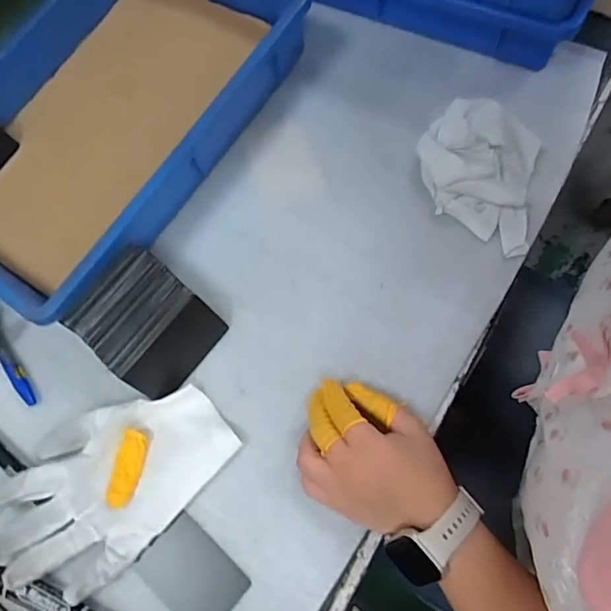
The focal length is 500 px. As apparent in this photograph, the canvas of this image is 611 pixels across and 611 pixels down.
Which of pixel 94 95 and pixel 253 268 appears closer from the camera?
pixel 253 268

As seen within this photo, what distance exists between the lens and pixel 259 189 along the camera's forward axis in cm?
45.5

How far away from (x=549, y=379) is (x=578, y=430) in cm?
5.4

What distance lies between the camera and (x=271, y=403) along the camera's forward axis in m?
0.407

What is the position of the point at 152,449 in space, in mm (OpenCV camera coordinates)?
(-120, 113, 393)

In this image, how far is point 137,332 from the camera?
38.6cm

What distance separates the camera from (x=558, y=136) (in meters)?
0.445

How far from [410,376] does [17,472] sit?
31.8cm

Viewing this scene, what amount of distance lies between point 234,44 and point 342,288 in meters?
0.278

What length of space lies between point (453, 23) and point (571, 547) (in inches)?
17.51

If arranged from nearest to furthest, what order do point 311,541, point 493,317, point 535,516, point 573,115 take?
point 535,516 → point 311,541 → point 493,317 → point 573,115

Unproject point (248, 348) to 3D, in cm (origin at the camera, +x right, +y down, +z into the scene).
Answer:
(-4.8, 3.6, 42.3)

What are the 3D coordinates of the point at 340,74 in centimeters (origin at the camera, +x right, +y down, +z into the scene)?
(3.6, -23.4, 50.7)

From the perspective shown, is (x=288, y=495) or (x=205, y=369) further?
(x=205, y=369)

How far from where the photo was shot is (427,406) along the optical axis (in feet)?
1.297

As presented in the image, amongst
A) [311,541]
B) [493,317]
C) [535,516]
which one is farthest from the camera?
[493,317]

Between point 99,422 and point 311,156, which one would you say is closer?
point 99,422

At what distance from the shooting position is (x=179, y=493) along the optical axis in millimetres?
383

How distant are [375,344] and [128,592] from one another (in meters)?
0.264

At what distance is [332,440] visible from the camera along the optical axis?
0.351 metres

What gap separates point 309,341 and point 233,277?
8.9cm

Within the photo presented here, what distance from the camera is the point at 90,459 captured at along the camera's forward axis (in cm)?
38.9

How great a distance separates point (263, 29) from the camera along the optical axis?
0.492 metres
